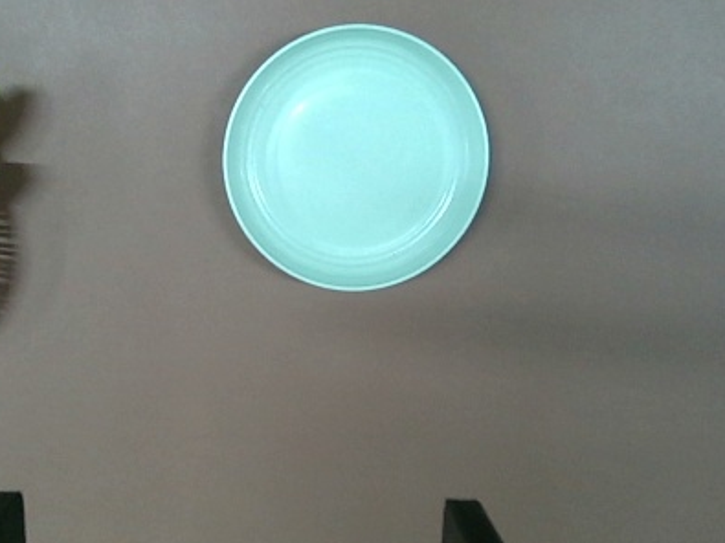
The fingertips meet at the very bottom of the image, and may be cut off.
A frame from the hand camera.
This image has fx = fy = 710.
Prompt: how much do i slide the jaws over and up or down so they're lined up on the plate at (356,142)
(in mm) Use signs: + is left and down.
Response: (-70, -127)

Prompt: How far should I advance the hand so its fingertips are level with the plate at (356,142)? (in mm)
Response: 402

